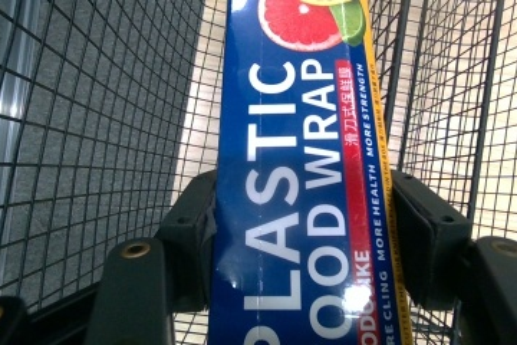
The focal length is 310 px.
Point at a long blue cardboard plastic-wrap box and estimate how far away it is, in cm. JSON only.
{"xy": [308, 289], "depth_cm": 7.8}
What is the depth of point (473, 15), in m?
0.312
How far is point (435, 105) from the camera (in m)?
0.301
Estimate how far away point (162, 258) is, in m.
0.066
